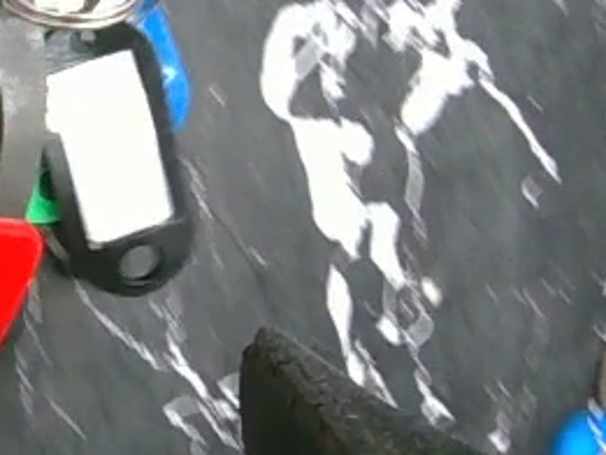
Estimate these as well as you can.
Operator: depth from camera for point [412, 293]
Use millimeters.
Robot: 229 mm.
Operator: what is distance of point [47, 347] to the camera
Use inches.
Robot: 6.7 in.
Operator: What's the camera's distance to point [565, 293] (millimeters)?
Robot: 266 mm.
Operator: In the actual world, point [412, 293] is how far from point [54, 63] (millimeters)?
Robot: 108 mm.
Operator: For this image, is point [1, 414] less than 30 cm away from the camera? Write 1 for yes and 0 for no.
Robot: 1
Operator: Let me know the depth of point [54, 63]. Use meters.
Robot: 0.148 m.
